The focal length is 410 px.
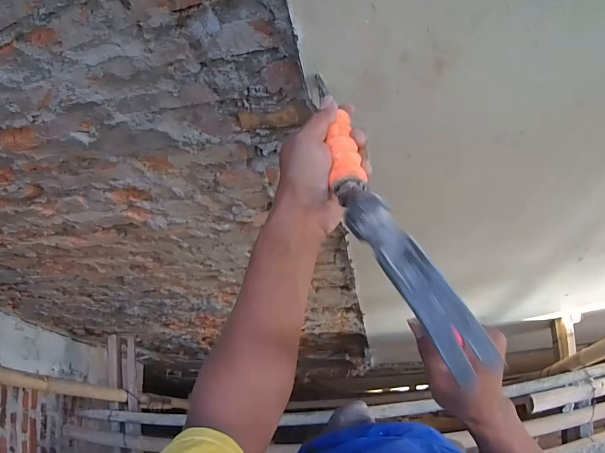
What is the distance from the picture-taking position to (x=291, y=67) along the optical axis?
44.3 centimetres

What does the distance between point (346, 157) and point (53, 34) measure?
36.1 centimetres

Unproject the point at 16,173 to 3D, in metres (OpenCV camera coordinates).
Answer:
(-0.510, -0.106, 0.596)

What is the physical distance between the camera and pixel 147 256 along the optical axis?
943mm

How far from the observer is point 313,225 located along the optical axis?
34.2cm

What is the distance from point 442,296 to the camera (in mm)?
191

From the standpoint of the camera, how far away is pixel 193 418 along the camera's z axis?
0.34 metres

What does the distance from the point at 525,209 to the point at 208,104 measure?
1.863 ft

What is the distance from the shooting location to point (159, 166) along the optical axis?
61.6 centimetres

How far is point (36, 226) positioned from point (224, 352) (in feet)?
2.29

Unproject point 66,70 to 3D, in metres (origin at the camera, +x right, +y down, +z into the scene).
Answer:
(-0.290, -0.197, 0.414)

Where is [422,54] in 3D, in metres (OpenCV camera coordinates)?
(0.124, -0.187, 0.396)

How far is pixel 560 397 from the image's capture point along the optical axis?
1177mm

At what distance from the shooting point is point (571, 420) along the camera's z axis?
1182 mm

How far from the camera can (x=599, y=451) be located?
40.57 inches
